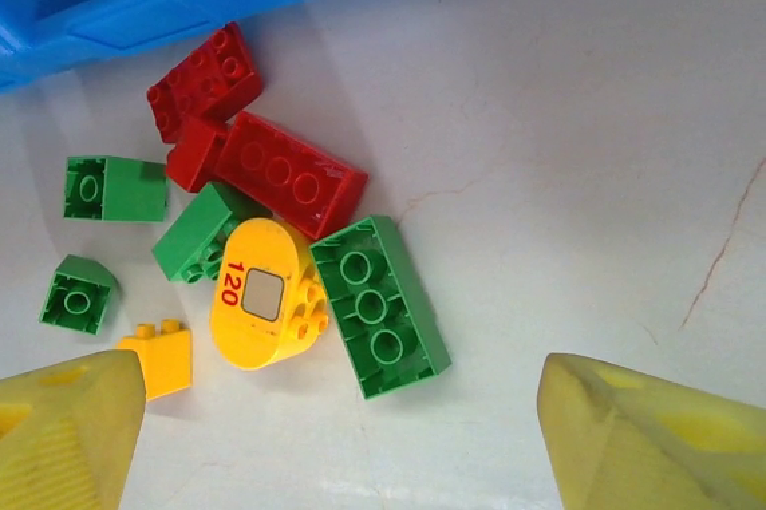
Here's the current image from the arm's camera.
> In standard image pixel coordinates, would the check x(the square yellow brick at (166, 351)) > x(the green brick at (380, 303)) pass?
No.
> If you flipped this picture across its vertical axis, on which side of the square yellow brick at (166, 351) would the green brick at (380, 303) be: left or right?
Left.
